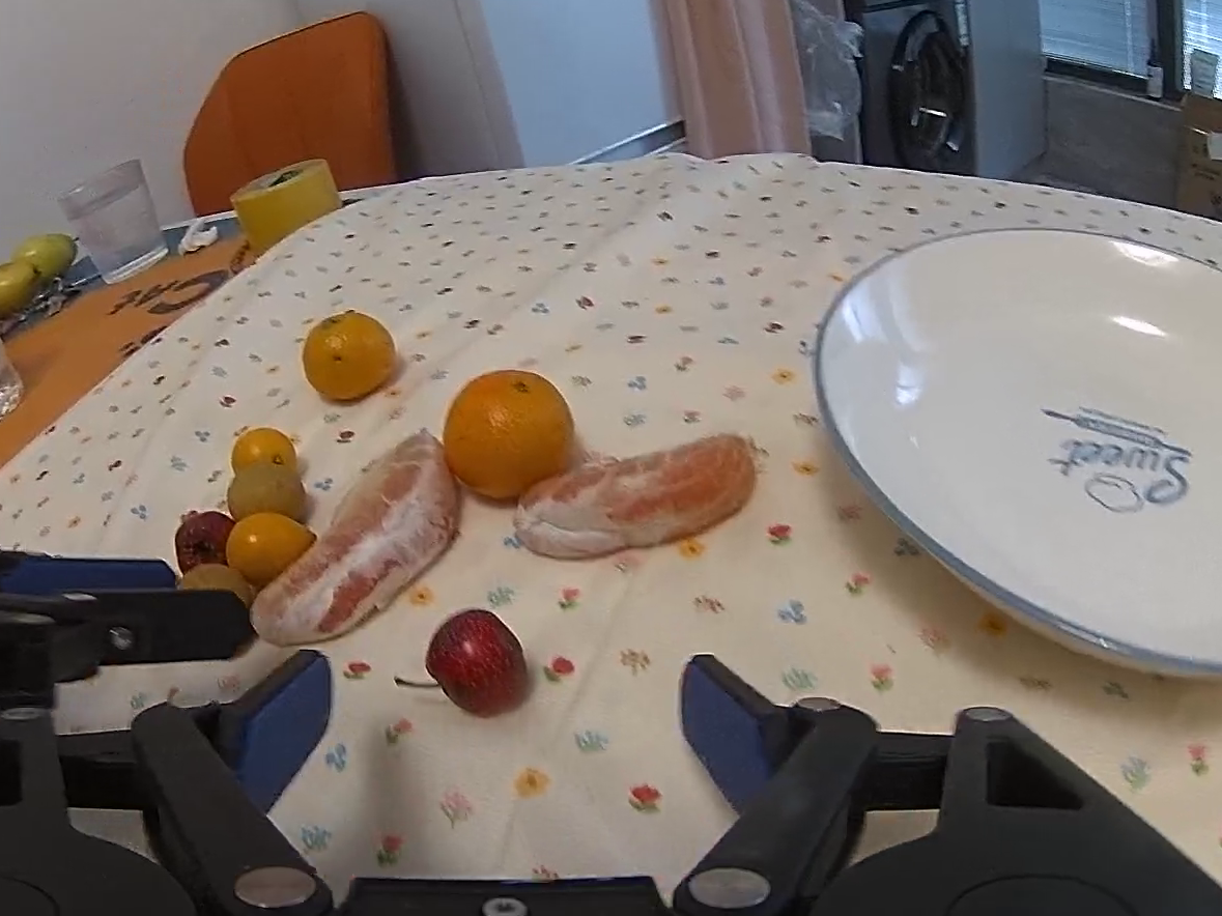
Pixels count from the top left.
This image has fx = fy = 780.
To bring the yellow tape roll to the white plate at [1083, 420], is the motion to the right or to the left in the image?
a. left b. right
b
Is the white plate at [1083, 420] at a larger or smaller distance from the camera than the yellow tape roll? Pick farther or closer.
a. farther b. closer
b
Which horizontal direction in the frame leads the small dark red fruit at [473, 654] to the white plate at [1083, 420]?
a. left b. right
b
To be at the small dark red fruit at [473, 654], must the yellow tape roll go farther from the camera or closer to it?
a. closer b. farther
a
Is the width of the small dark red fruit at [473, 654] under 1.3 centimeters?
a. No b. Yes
a
